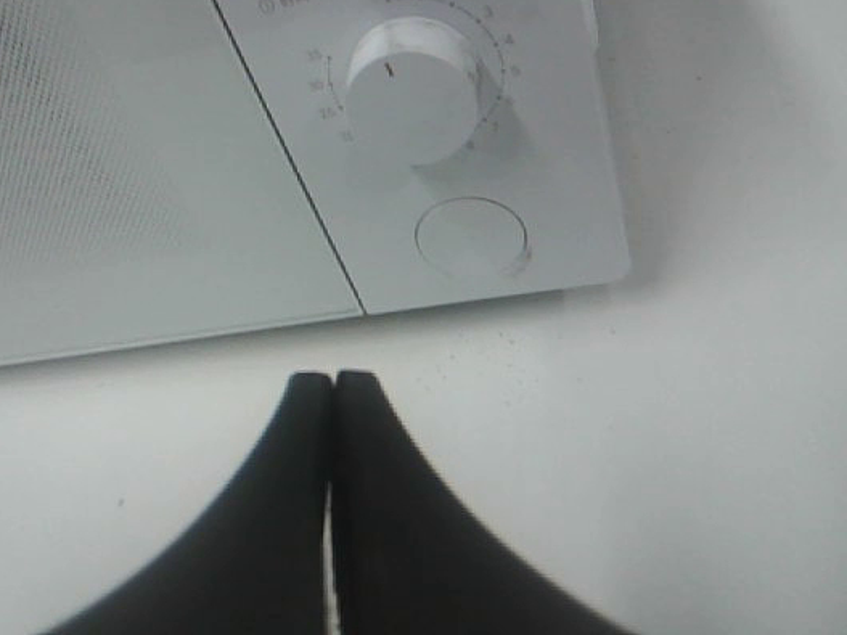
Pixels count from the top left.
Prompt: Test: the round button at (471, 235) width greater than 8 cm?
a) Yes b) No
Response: b) No

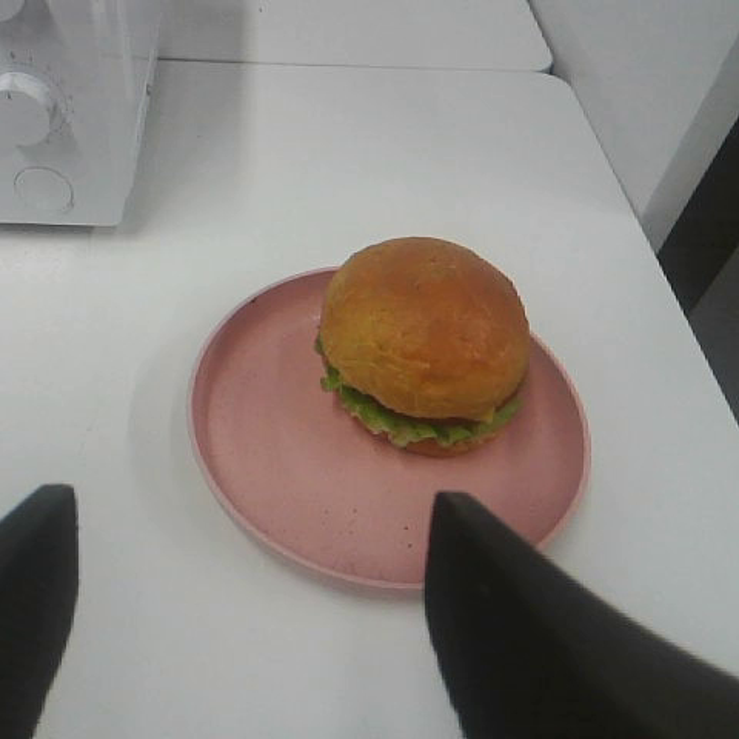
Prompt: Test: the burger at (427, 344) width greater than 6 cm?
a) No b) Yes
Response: b) Yes

